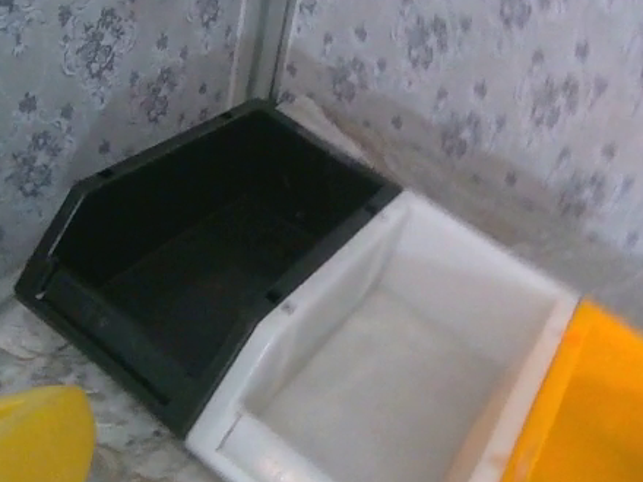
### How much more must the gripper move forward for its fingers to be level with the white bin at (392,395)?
about 7.4 in

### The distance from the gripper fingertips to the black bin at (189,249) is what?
about 12.1 in

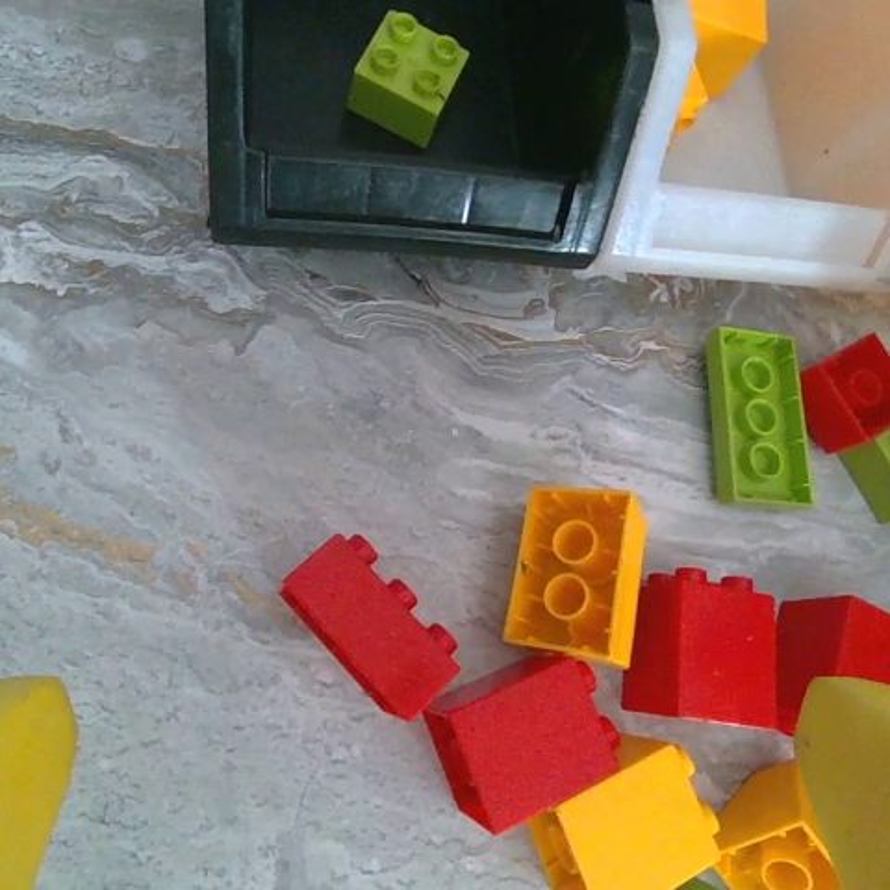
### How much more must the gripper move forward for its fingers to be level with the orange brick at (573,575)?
about 4.1 in

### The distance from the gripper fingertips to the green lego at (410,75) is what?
about 8.8 in

